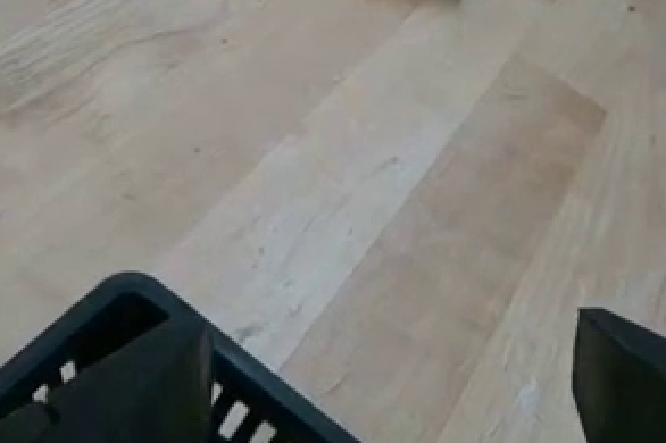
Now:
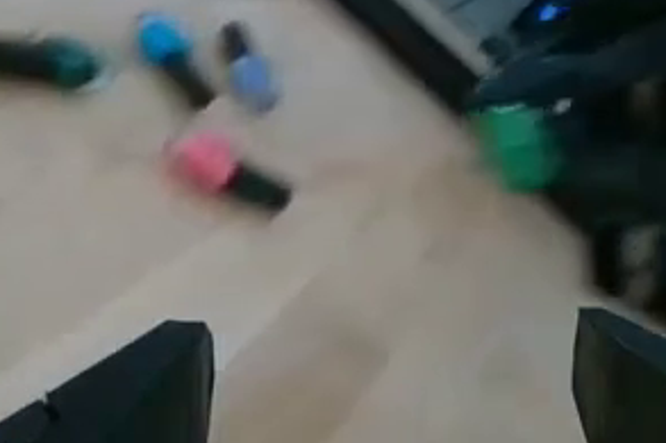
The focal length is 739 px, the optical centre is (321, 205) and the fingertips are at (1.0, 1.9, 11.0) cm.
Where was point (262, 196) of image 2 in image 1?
out of view
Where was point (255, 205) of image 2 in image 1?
out of view
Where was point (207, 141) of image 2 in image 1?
out of view
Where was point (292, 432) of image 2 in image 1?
[526, 194]
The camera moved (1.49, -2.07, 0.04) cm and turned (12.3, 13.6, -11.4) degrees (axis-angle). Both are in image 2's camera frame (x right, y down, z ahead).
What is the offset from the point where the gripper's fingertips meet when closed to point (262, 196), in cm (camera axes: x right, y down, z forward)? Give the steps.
In image 1: out of view, so can't triangulate
Estimated depth ≈ 34.6 cm
Right of the camera = (x − centre x) × depth ÷ focal length = (262 − 321) × 34.6 ÷ 739 = -2.8 cm
Down from the camera = (y − centre y) × depth ÷ focal length = (196 − 205) × 34.6 ÷ 739 = -0.4 cm
Offset = (right, down, depth) − fingertips = (-2.8, -0.4, 34.6) − (1.0, 1.9, 11.0) = (-3.8, -2.3, 23.6) cm
Between the fingers? no
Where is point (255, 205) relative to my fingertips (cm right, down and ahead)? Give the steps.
In image 1: out of view, so can't triangulate
Estimated depth ≈ 35.5 cm
Right of the camera = (x − centre x) × depth ÷ focal length = (255 − 321) × 35.5 ÷ 739 = -3.2 cm
Down from the camera = (y − centre y) × depth ÷ focal length = (205 − 205) × 35.5 ÷ 739 = 0.0 cm
Offset = (right, down, depth) − fingertips = (-3.2, 0.0, 35.5) − (1.0, 1.9, 11.0) = (-4.2, -1.9, 24.5) cm
Between the fingers? no
